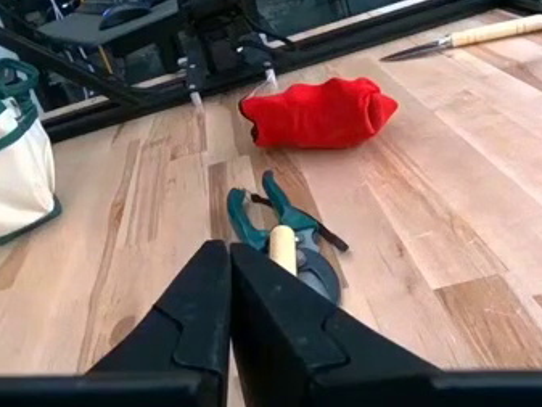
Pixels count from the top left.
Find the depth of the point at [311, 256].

About 36.7 centimeters.

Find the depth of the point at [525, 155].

About 42.3 centimeters.

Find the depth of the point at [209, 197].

About 48.6 centimeters.

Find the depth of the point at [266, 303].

About 7.7 centimeters.

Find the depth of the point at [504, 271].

About 32.9 centimeters.

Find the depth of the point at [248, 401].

About 8.9 centimeters.

